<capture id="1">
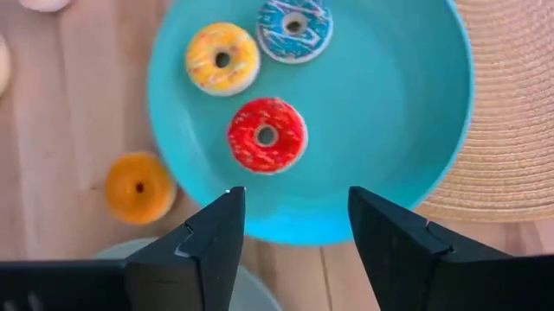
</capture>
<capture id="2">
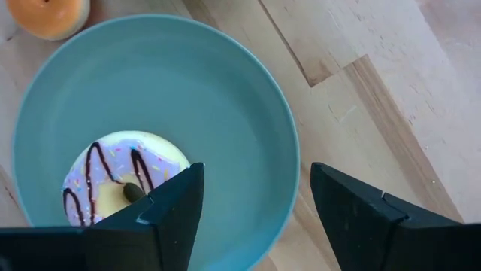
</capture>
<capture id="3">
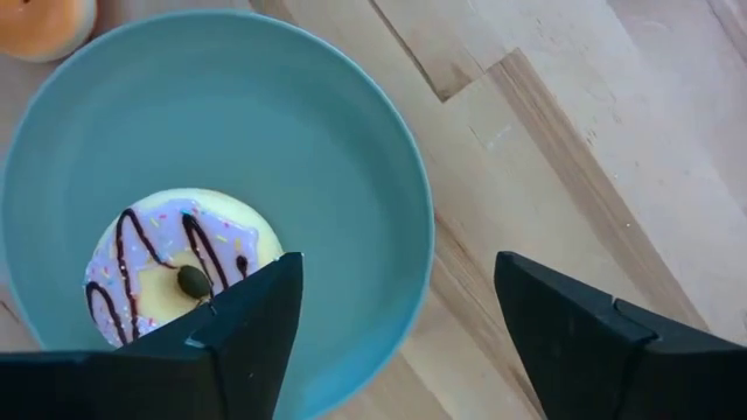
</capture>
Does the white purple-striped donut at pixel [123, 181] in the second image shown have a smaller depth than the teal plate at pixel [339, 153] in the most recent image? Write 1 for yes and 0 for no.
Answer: 1
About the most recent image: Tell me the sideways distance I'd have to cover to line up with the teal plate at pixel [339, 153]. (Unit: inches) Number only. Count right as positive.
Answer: -1.0
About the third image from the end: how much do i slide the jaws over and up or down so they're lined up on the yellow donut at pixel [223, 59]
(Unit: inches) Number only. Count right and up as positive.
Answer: -1.8, 2.0
